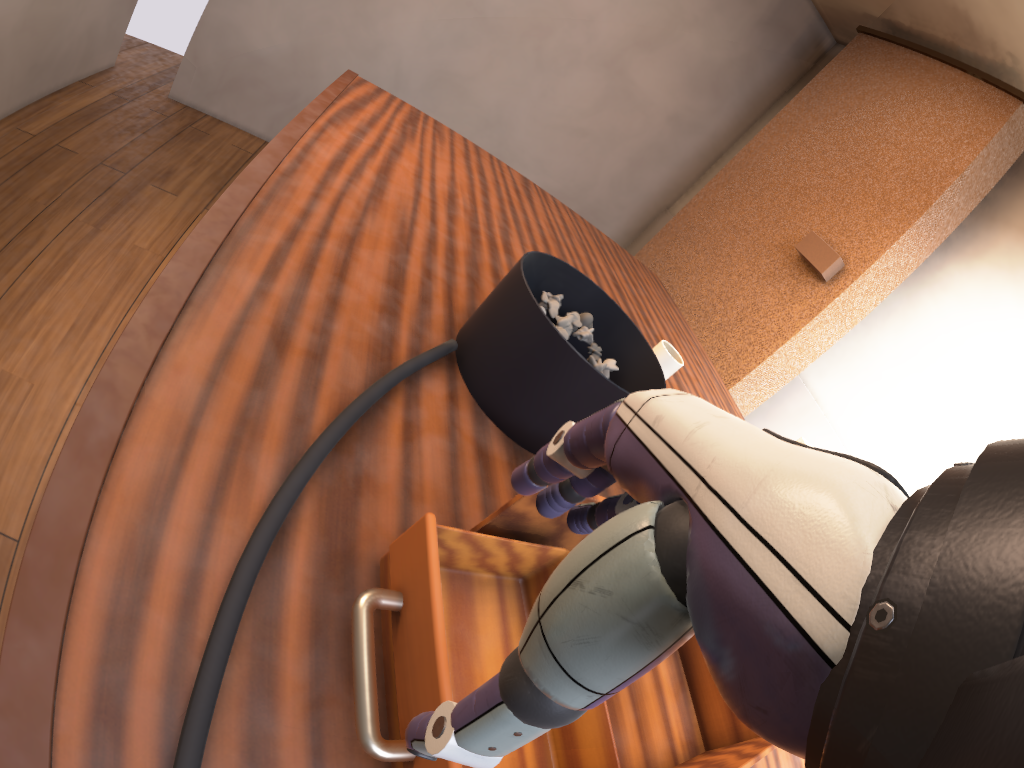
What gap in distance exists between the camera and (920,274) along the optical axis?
52.64 inches

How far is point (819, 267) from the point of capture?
1385 mm

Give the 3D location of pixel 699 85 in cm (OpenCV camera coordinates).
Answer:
(105.6, -168.1, 211.5)

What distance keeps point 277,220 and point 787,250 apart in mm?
1775

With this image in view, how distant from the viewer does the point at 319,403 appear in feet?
1.33

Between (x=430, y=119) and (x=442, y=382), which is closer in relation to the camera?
(x=442, y=382)

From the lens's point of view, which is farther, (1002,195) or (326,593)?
(1002,195)

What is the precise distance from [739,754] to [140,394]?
60.7cm

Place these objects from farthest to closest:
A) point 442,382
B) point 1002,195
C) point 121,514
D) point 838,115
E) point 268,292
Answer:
point 838,115, point 1002,195, point 442,382, point 268,292, point 121,514

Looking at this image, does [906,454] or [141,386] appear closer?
[141,386]

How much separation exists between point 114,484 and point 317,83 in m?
2.37

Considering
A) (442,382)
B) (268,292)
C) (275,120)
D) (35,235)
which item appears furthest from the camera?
(275,120)

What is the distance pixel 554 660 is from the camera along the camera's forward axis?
0.08m

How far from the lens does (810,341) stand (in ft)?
4.94

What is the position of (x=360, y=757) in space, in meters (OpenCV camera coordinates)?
(-0.100, 0.247, 0.228)

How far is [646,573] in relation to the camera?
0.07 meters

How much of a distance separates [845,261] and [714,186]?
86.2 centimetres

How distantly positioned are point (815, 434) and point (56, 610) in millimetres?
2022

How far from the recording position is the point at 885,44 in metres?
1.28

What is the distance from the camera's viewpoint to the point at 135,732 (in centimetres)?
15.0

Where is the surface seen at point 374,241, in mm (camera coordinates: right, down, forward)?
(-202, -210, 647)

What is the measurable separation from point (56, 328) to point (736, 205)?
254.2cm

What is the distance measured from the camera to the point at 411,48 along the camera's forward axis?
1830 millimetres
